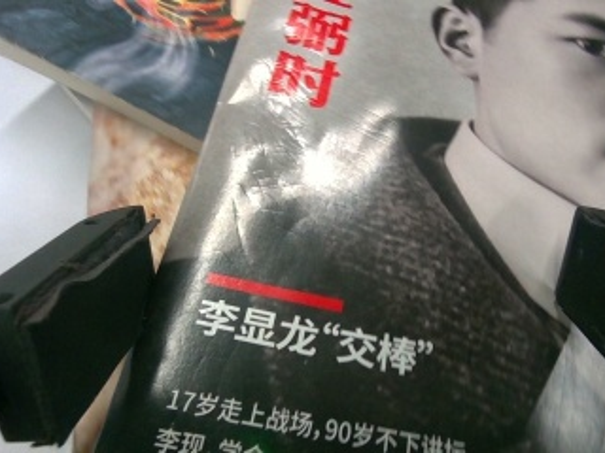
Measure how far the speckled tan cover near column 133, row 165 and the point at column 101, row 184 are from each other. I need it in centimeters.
0.9 centimeters
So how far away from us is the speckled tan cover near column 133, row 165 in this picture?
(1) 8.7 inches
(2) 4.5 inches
2
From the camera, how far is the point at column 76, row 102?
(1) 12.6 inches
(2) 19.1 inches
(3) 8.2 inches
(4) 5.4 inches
4
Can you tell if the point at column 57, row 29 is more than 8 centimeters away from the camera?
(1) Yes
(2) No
1
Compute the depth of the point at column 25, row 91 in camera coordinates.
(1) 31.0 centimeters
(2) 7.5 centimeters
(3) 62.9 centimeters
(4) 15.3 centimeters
4
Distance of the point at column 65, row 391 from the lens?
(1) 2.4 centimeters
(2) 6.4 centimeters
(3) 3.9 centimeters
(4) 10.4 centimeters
2
